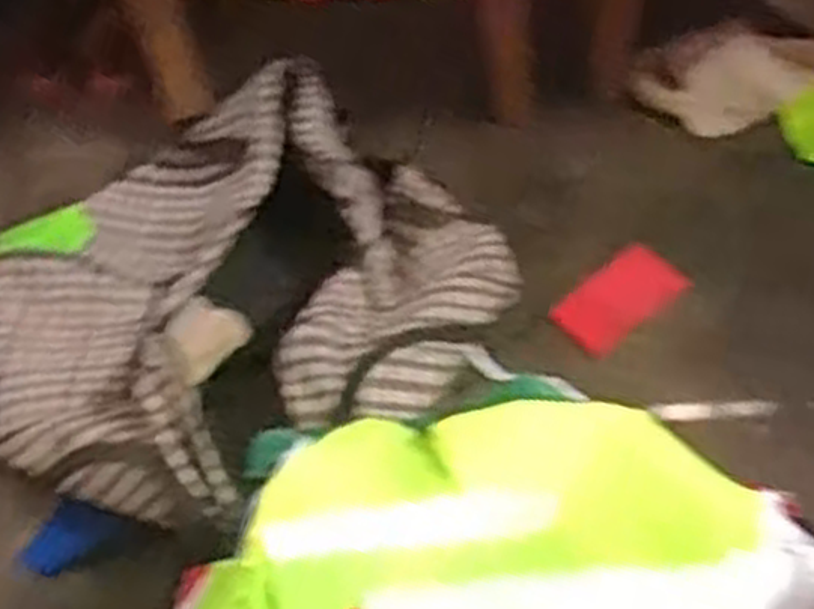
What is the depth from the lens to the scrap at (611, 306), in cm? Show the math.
Opposite edges: (570, 337), (666, 259)
True span parallel to the image plane ~ 12.2 cm
Apparent span = sqrt((666 - 570)**2 + (337 - 259)**2) = 124 px
Focal length ~ 1190 px
Depth = focal length * true span / apparent span = 1190 * 12.2 / 124 = 117.1 cm
